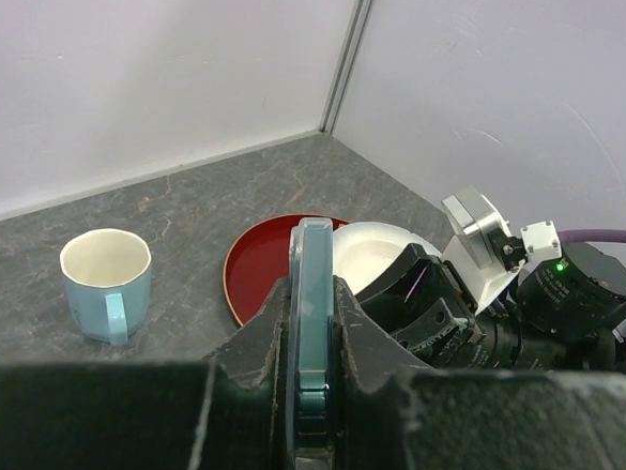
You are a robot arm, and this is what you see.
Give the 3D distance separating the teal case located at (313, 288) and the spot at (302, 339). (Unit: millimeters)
15 mm
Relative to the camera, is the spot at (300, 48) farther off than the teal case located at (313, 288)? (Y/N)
Y
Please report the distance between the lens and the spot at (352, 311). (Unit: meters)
0.109 m
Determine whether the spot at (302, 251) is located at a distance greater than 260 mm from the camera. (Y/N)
N
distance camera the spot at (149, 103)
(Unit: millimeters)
663 mm
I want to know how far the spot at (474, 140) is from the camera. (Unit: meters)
0.814 m
